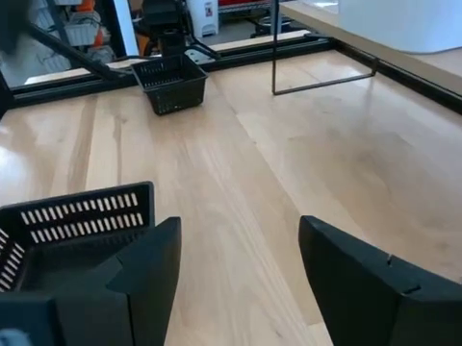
Suppose you drive the end effector forward by 20 cm. Would you still come up short of the black basket at x=176, y=91? Reply YES or NO.
YES
Sideways and up-down adjustment to point the claw at the black basket at x=176, y=91? (Unit: cm) Reply in plain English.
Getting the TCP in line with the black basket at x=176, y=91 takes 6.4 cm to the left and 0.4 cm up.
